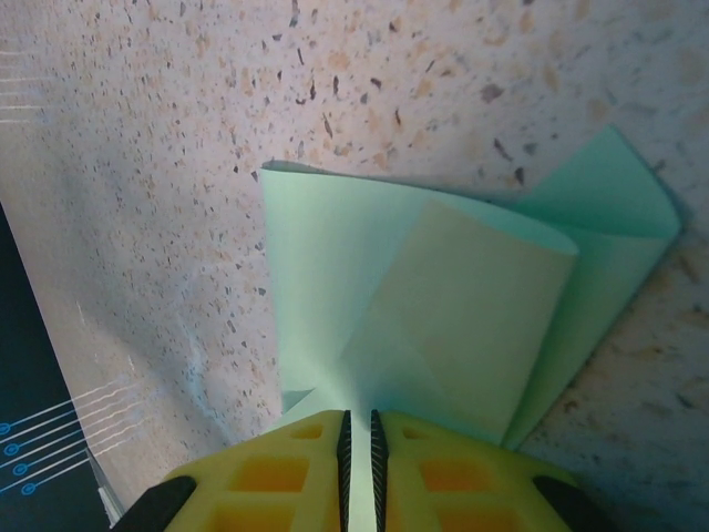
Comparing the spot at (320, 39) with the spot at (48, 323), the nearer to the camera is the spot at (320, 39).
The distance between the lens and the spot at (280, 190) is 9.6 cm.
From the lens, the spot at (398, 234) is about 7.5 cm away.
The camera is separated from the spot at (267, 21) by 8.3 cm.
The spot at (398, 234) lies at a distance from the spot at (64, 457) of about 85.3 cm.
Along the camera's viewing axis, the spot at (65, 44) is 17.8 cm out.
